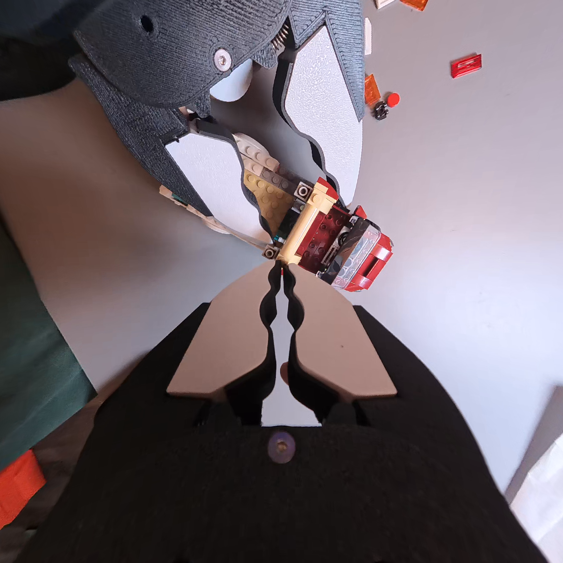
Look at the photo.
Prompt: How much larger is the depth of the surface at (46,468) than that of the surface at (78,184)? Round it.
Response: Something like 54 inches.

